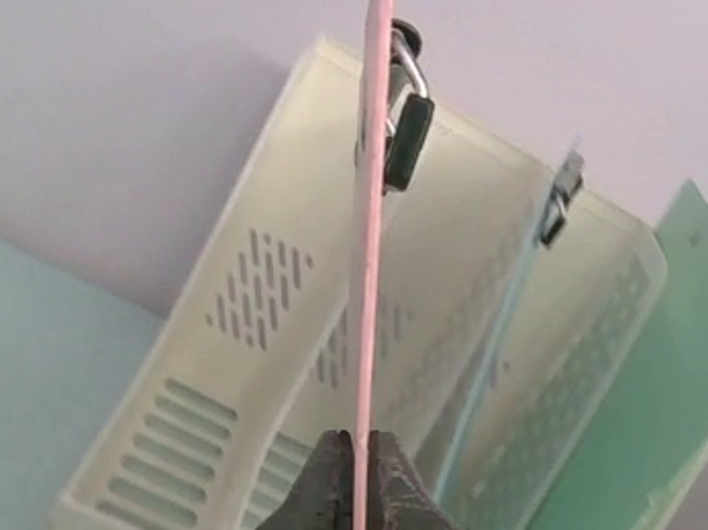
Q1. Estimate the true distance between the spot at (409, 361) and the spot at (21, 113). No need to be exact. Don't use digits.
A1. Thirty-four centimetres.

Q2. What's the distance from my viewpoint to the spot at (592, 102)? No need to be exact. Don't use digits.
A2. Sixty-four centimetres.

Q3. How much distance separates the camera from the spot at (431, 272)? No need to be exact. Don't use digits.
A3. Sixty centimetres.

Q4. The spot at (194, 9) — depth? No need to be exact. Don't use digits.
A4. Sixty-three centimetres.

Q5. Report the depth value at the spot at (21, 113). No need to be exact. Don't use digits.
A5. Sixty-seven centimetres.

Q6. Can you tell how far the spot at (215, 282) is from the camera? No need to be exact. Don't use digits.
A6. Sixty-two centimetres.

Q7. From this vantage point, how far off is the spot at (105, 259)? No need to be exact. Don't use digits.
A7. Seventy-one centimetres.

